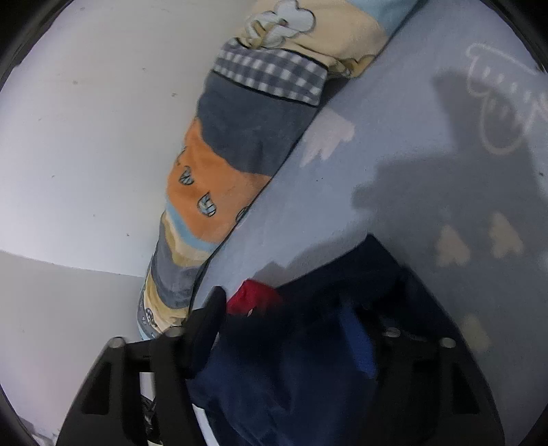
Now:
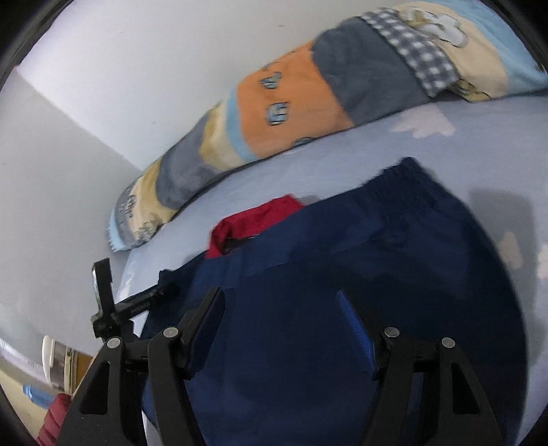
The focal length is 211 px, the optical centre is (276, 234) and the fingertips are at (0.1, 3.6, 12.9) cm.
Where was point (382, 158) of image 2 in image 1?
[306, 200]
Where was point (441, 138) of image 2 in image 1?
[346, 146]
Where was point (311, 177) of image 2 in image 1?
[263, 246]
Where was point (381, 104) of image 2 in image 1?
[280, 145]
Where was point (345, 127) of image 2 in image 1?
[265, 182]
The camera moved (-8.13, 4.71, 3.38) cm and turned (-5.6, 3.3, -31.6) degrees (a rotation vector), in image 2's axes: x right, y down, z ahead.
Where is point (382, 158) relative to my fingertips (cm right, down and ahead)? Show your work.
Match in image 1: (306, 200)
Lens distortion: too large to triangulate
Depth by eye ≈ 21.5 cm
Right of the camera ≈ 12.4 cm
Down from the camera ≈ -8.9 cm
Offset = (right, down, depth) - fingertips = (12.4, -8.9, 21.5) - (0.1, 3.6, 12.9) = (12.3, -12.5, 8.6) cm
Between the fingers? no
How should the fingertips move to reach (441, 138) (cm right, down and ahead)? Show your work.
Match in image 1: (346, 146)
Lens distortion: too large to triangulate
Depth by eye ≈ 16.8 cm
Right of the camera ≈ 18.9 cm
Down from the camera ≈ -11.0 cm
Offset = (right, down, depth) - fingertips = (18.9, -11.0, 16.8) - (0.1, 3.6, 12.9) = (18.8, -14.6, 3.9) cm
Between the fingers? no
